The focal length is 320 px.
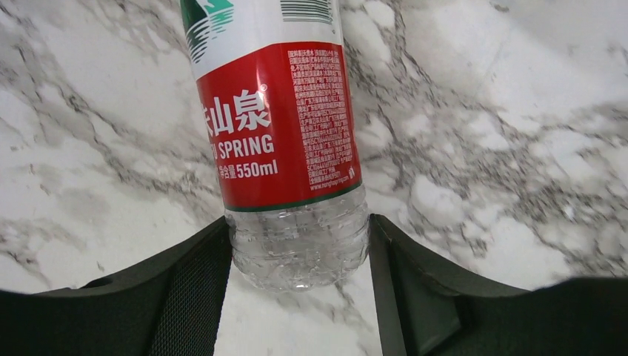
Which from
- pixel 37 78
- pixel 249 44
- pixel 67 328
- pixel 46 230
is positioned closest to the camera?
pixel 67 328

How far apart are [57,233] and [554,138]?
29.6cm

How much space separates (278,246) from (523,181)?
0.519 ft

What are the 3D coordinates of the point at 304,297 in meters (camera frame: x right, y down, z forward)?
(-0.008, 0.073, 0.204)

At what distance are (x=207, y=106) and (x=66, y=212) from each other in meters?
0.133

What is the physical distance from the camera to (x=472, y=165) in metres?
0.186

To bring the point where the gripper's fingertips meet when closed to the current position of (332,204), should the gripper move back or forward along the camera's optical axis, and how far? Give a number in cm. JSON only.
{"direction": "back", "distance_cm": 3.4}

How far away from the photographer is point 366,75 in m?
0.172

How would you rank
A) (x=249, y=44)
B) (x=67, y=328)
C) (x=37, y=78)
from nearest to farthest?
(x=67, y=328), (x=249, y=44), (x=37, y=78)

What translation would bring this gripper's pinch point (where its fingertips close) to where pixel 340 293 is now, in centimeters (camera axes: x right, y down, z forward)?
(2.2, 5.2, 5.5)

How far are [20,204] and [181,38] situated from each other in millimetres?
134

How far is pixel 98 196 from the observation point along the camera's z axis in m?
0.183

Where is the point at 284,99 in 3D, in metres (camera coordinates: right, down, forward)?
(-0.011, -0.027, 0.106)

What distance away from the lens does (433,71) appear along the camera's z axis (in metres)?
0.172

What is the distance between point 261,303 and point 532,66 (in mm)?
210

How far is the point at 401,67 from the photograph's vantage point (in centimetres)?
17.1

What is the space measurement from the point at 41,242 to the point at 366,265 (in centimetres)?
19.5

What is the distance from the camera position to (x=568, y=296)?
0.037 metres

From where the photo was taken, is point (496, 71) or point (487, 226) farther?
point (487, 226)

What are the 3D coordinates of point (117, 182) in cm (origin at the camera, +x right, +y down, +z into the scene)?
(-11.3, 0.0, 18.1)

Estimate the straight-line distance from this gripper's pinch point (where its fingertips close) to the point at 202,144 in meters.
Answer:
0.074

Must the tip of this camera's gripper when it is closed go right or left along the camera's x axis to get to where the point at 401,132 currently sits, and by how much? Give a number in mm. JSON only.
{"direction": "right", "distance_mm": 54}

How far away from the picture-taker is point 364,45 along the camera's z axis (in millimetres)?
168

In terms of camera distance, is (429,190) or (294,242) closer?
(294,242)

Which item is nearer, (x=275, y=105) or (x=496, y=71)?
(x=275, y=105)

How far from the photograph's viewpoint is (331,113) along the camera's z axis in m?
0.113

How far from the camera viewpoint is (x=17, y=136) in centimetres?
17.3
